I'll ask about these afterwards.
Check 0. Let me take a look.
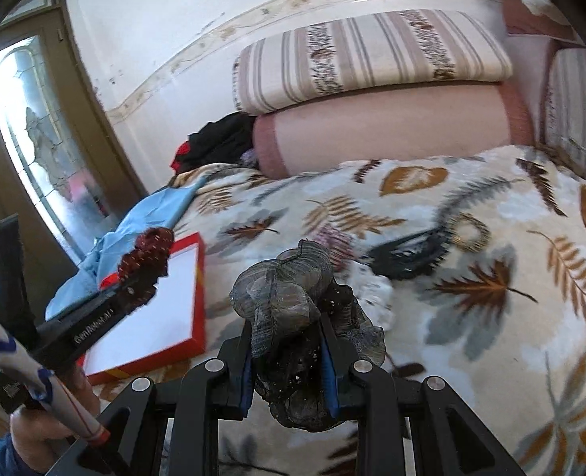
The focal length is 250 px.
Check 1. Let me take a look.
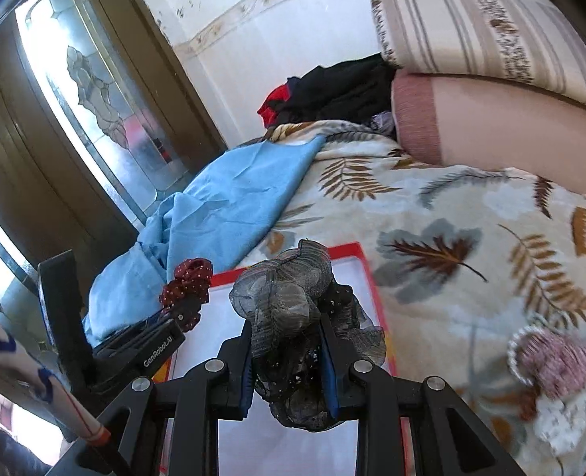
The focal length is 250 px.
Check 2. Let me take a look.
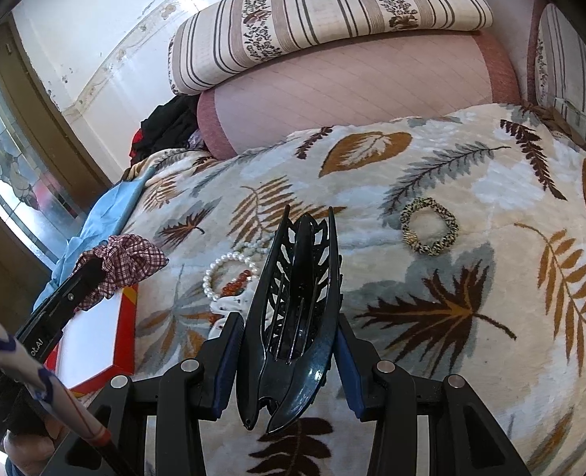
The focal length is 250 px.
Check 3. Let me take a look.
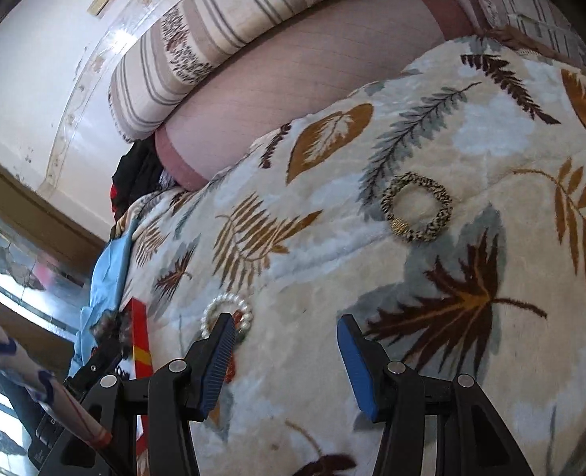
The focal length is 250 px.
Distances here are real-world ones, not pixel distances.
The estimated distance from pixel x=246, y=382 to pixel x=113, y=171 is 108.5 centimetres.
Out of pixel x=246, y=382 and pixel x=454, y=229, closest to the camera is pixel x=454, y=229.
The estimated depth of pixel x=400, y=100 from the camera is 27.0 centimetres.
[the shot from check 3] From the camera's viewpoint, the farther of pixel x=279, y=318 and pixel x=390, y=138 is pixel x=390, y=138.
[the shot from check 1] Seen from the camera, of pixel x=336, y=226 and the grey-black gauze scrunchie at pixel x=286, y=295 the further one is pixel x=336, y=226.
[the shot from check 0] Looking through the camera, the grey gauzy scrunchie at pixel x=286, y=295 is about 9.4 centimetres away.
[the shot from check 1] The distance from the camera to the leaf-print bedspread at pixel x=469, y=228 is 27.1 centimetres.
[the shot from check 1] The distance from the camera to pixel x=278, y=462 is 15.0 centimetres.
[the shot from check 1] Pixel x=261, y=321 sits 8.8 centimetres from the camera.
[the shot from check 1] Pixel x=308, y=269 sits 10.9 centimetres from the camera.
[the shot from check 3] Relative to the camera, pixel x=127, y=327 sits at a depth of 31.7 centimetres.
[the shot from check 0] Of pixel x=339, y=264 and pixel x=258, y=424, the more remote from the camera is pixel x=339, y=264.
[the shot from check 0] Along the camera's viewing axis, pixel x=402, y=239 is 25.8 centimetres out.
